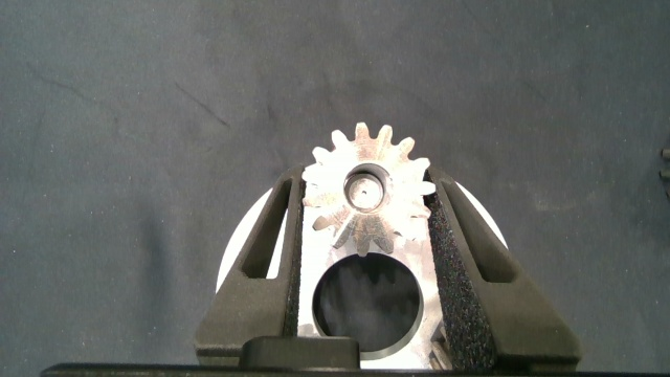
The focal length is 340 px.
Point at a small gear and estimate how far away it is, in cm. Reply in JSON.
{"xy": [369, 189], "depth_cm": 11.3}
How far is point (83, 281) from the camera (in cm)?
15.7
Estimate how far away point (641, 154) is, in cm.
16.4
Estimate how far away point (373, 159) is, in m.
0.107
